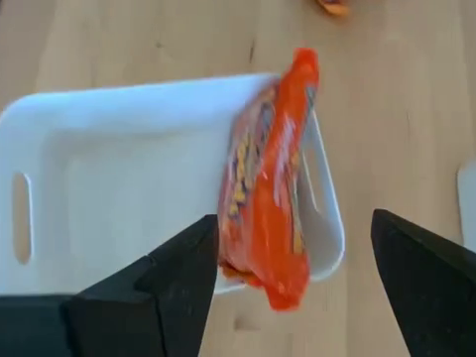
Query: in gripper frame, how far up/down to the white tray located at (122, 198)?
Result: 1.9 inches down
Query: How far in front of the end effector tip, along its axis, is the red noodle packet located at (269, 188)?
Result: Around 2.4 inches
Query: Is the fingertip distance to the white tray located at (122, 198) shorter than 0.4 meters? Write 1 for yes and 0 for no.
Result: 1
